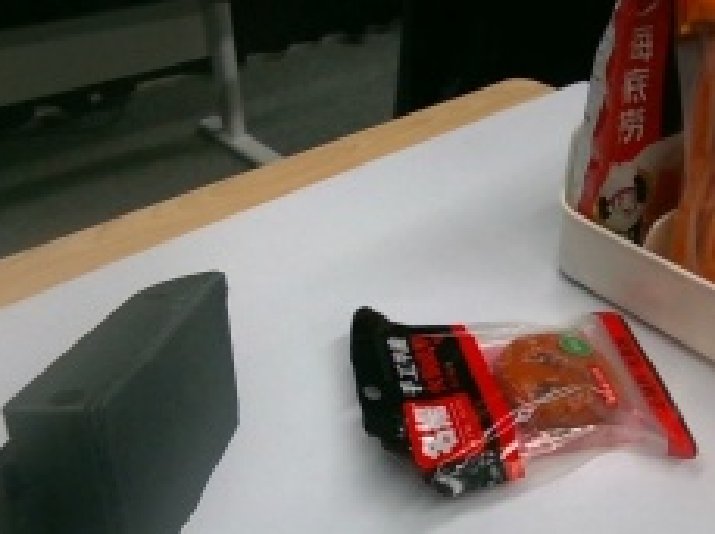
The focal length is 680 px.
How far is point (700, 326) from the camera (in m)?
0.357
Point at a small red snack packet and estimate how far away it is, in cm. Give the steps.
Pixel: (494, 395)
Edge pixels: (359, 402), (675, 406)
Size in the image = √((675 − 359)² + (406 − 402)²) = 316 px
True size ≈ 15.0 cm
Distance from the camera = focal length × true size ÷ size in the image = 680 × 15.0 ÷ 316 = 32.3 cm
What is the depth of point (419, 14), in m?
1.446
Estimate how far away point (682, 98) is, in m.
0.363
